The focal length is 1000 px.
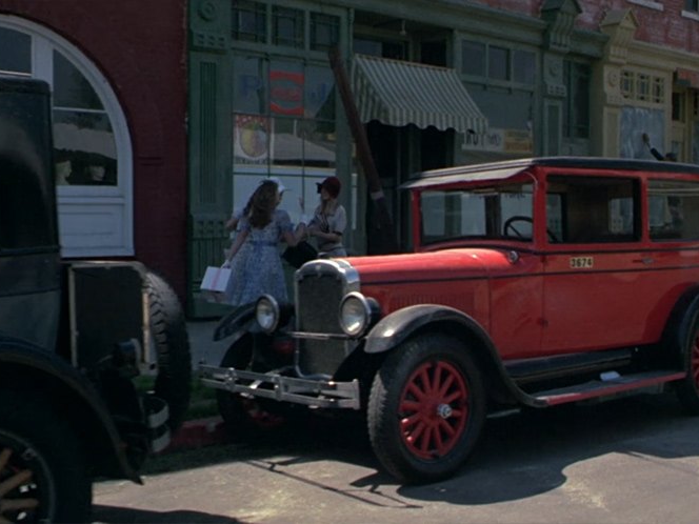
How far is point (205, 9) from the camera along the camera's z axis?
471 inches

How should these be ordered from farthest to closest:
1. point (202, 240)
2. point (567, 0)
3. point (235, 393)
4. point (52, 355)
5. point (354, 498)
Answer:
point (567, 0)
point (202, 240)
point (235, 393)
point (354, 498)
point (52, 355)

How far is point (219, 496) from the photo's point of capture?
5.73 m

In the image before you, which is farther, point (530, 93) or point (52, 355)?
point (530, 93)

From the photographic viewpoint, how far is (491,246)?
708 cm

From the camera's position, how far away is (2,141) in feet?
13.9

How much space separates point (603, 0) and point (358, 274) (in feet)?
43.8

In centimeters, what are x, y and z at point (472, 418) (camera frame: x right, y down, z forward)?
(75, 95, 610)

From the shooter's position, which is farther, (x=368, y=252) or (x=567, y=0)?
(x=567, y=0)

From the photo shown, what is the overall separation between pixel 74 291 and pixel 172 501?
1.62m

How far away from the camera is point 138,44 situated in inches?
458

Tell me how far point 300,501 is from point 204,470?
0.95m

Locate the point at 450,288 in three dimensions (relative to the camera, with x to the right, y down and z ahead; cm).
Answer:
(65, 17, 651)

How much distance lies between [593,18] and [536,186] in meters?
11.8

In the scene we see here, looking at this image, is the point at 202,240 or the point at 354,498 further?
the point at 202,240

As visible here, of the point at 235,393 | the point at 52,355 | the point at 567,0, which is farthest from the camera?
the point at 567,0

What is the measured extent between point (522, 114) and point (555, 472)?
10974mm

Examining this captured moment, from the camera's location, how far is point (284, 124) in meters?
13.0

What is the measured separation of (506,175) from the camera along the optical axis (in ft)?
23.1

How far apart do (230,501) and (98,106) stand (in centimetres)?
703

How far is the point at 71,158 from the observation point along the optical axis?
1144 cm

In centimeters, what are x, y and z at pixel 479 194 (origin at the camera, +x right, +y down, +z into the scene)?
(95, -49, 729)

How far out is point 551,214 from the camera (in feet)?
22.9
